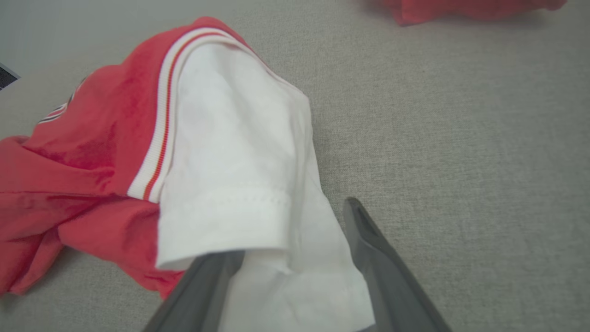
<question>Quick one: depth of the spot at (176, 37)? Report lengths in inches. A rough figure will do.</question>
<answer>Approx. 4in.</answer>
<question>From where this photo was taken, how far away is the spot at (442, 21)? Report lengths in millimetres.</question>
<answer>Approx. 181mm.</answer>
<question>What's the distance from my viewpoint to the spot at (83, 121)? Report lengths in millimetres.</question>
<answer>Approx. 115mm.</answer>
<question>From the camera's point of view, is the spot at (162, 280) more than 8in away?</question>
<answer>No.</answer>
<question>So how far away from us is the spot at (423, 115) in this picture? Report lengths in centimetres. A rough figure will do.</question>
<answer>Approx. 15cm.</answer>
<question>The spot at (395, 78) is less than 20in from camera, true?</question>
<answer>Yes.</answer>
